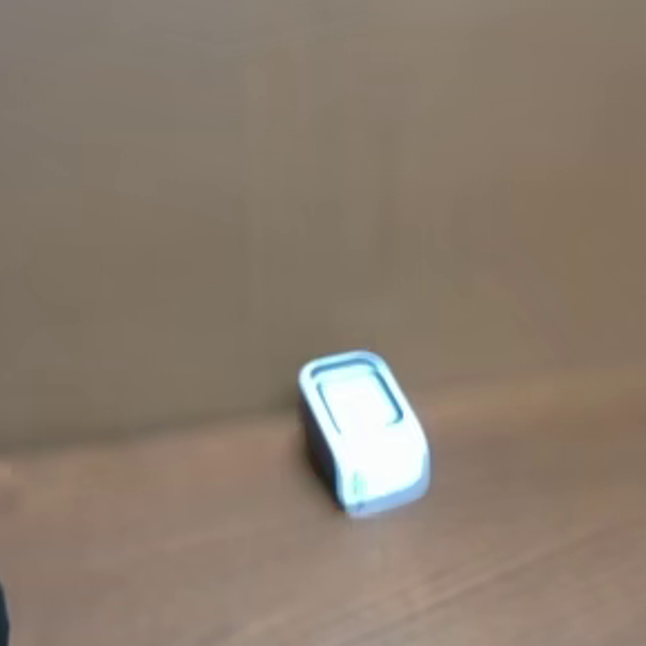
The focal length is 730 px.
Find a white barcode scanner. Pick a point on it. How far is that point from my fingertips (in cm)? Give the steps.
Where the fingertips would meet: at (363, 600), depth ≈ 9.5 cm
White barcode scanner: at (364, 433), depth ≈ 65.0 cm
Ahead = object depth - fingertip depth = 65.0 - 9.5 = 55.5 cm
Right of the fingertips ≈ -0.5 cm
Down from the fingertips ≈ 4.5 cm
Straight-line distance = √(ahead² + right² + down²) = √(55.5² + (-0.5)² + 4.5²) = 55.7 cm
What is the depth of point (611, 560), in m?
0.632
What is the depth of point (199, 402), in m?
0.743
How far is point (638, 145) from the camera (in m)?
0.773
